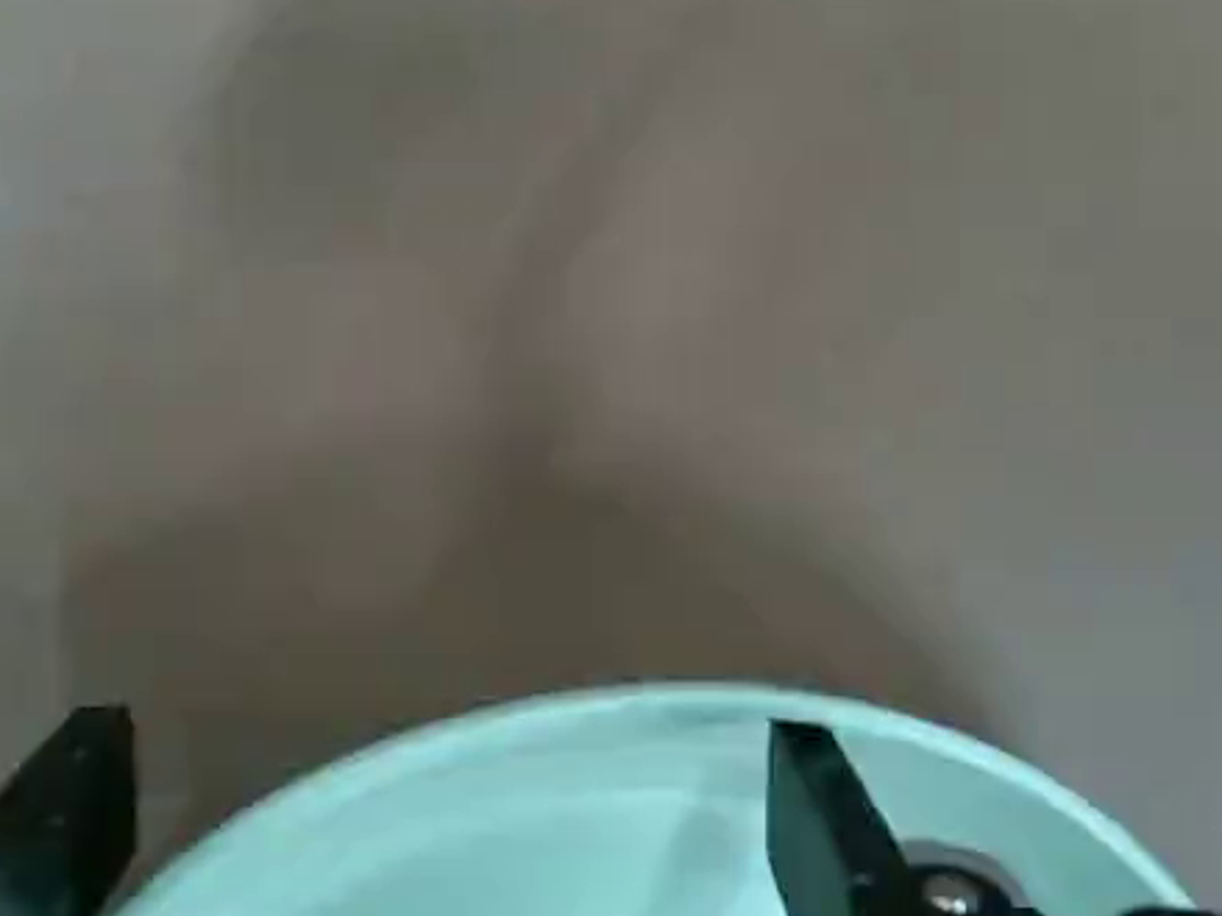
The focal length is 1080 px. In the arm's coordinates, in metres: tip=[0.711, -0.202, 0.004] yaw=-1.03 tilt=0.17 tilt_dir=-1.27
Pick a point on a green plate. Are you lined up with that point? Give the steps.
Green plate: at (538, 861)
Going straight down, the gripper lands at: (457, 727)
Gap right in the picture ≈ 0.012 m
Gap up in the picture ≈ -0.017 m
Picture right, in the arm's axes = (cos(yaw), sin(yaw)) = (cos(-1.03), sin(-1.03)) = (0.515, -0.857)
Picture up, in the arm's axes = (-sin(yaw), cos(yaw)) = (0.857, 0.515)
Move = gap right × picture right + gap up × picture up = 0.012 × (0.515, -0.857) + (-0.017) × (0.857, 0.515) = (-0.008, -0.019) m
New position = tip + move = (0.711, -0.202) + (-0.008, -0.019) = (0.703, -0.221) m
Distance to move = √((-0.008)² + (-0.019)²) = 0.021 m
Lined up (within 0.02 m)? 0.021 ≥ 0.02, so no
